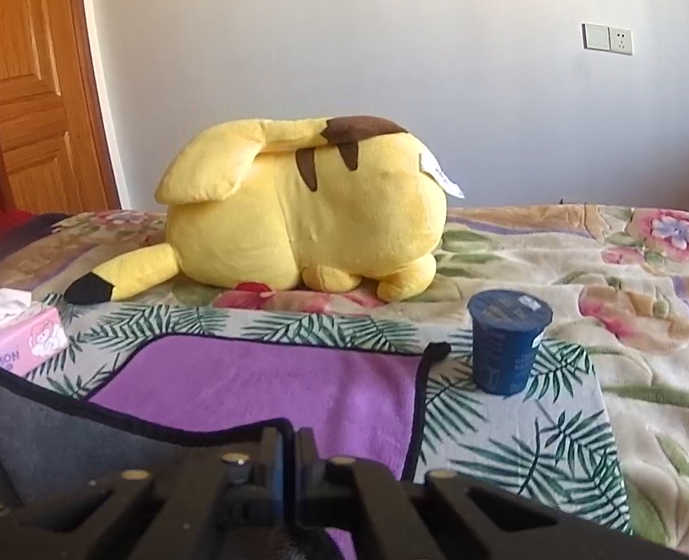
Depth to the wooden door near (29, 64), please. 4.2ft.
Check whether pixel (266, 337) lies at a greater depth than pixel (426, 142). No.
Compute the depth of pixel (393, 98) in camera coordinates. 4.8ft.
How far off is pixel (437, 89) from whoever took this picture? 4.6ft.
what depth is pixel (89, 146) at 5.4ft.
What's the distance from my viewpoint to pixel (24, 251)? 2.4ft.
